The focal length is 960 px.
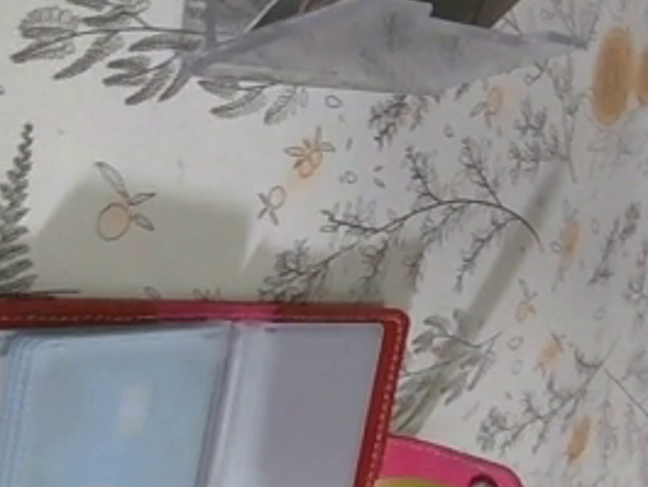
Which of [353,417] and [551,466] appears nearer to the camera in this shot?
[353,417]

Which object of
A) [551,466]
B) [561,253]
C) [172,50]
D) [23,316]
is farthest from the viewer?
[551,466]

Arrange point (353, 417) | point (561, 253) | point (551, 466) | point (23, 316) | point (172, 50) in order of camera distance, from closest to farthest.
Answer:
point (23, 316)
point (172, 50)
point (353, 417)
point (561, 253)
point (551, 466)

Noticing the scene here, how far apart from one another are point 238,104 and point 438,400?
5.96 inches

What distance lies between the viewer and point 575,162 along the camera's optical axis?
1.243 feet

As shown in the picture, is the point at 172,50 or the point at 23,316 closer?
the point at 23,316

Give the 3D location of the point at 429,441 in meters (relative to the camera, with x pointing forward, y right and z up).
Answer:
(0.330, 0.035, -0.066)

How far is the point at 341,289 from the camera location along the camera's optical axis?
0.885ft

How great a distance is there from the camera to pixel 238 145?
0.733 ft

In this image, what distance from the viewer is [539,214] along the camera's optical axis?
36.2 cm

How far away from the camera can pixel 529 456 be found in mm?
404

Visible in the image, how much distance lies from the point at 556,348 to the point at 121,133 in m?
0.26

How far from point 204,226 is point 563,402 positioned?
0.25 meters

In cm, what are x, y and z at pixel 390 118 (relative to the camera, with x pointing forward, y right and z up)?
(27.1, 1.8, 3.5)

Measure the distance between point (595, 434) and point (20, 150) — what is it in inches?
13.95

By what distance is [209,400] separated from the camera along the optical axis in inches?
8.55

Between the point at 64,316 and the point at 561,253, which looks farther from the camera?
the point at 561,253

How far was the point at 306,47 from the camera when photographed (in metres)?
0.21

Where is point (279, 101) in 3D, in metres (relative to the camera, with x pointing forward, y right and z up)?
(0.232, -0.011, 0.035)

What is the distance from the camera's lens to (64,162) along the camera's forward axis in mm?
185

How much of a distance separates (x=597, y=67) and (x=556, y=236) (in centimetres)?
6.8

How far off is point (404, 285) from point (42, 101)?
149 millimetres

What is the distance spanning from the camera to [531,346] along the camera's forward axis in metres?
0.38
